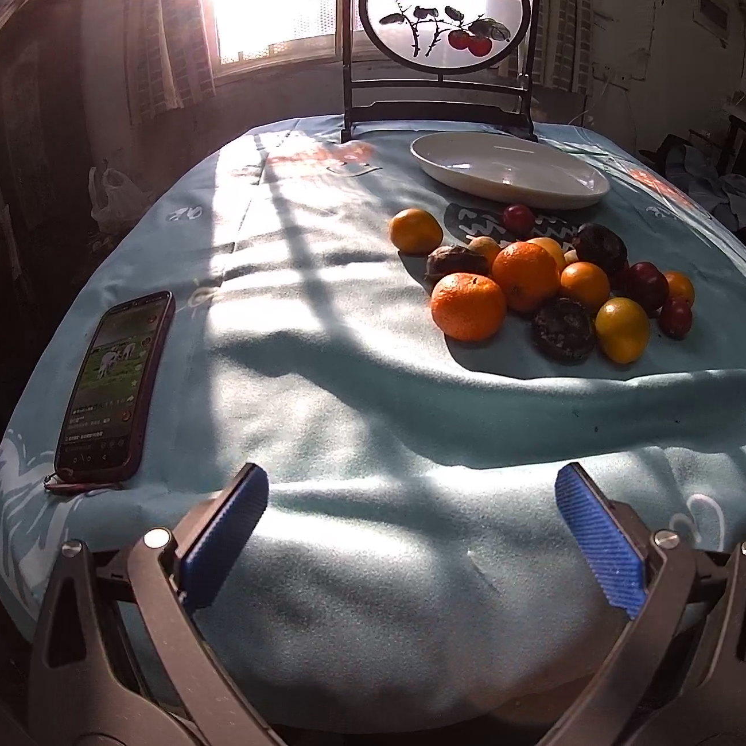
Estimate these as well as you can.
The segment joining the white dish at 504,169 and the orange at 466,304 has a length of 333 mm.
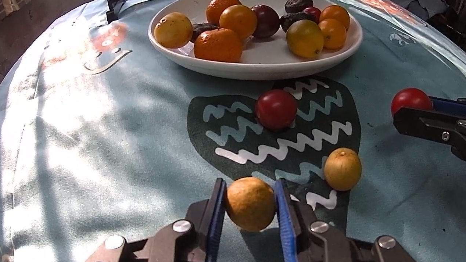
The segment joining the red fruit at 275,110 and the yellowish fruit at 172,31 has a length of 122 mm.
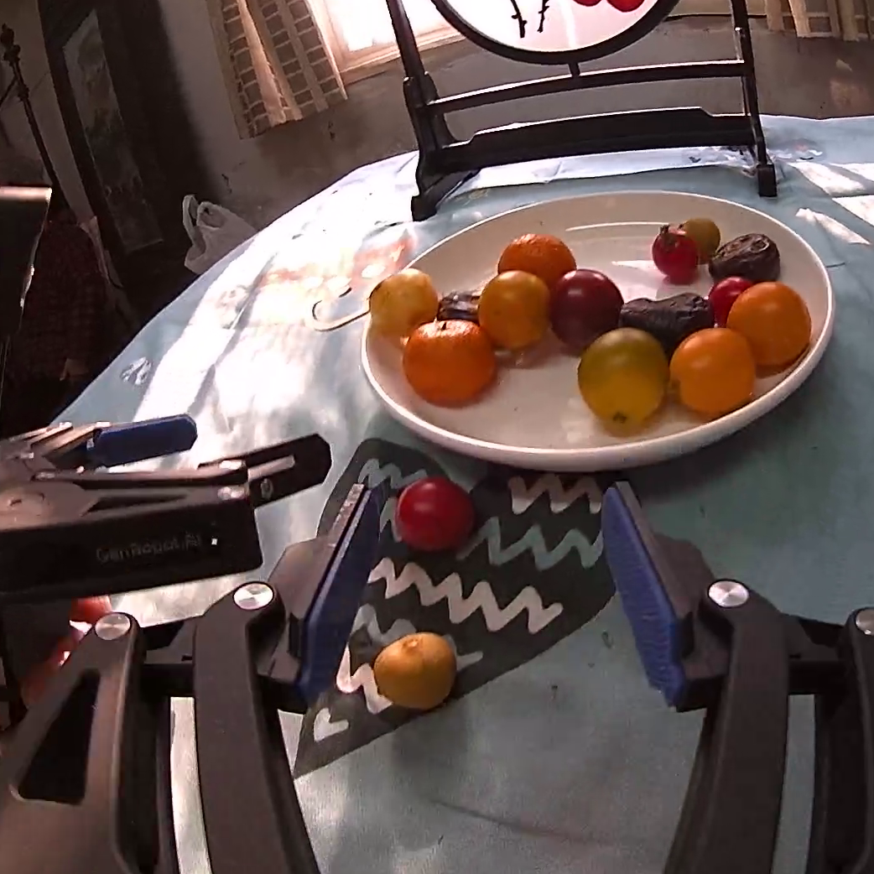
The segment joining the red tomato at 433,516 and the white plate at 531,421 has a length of 69 mm.
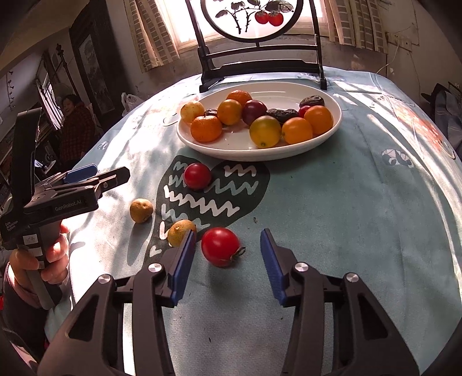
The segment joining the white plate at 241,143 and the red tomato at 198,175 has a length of 81 mm.
